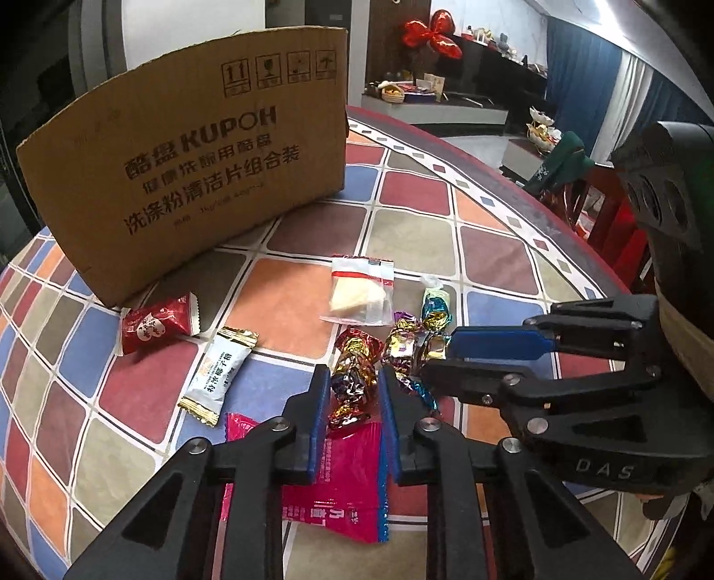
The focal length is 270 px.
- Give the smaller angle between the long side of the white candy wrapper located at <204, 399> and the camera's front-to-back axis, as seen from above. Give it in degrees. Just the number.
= 13
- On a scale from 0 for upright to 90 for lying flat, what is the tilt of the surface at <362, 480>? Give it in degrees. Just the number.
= 76
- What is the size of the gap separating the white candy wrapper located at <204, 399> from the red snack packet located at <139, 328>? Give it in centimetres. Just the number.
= 1.5
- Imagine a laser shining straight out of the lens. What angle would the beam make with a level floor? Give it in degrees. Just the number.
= 52
